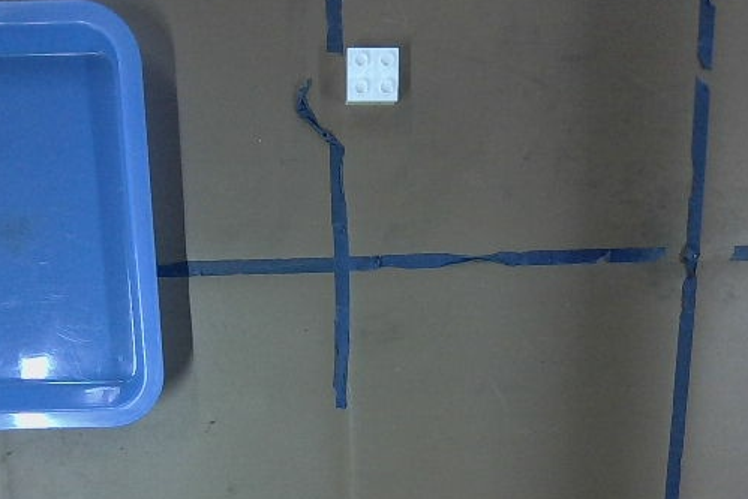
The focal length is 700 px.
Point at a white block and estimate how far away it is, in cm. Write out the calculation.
Pixel: (372, 66)
Opposite edges: (373, 47), (373, 102)
Size in pixels = 102 - 47 = 55 px
Real size ≈ 3.3 cm
Depth = focal length * real size / size in pixels = 700 * 3.3 / 55 = 42.0 cm
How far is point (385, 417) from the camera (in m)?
0.496
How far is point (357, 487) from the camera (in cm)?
50.8
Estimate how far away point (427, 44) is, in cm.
44.4
